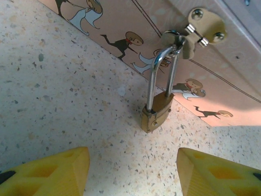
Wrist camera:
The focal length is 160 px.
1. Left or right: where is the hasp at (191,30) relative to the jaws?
In this image, the hasp at (191,30) sits on the gripper's right.
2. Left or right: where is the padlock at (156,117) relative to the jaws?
In this image, the padlock at (156,117) sits on the gripper's right.
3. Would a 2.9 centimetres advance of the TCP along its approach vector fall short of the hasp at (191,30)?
No
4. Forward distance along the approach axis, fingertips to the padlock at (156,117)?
To be level with the padlock at (156,117), the gripper must still advance 3.2 centimetres.
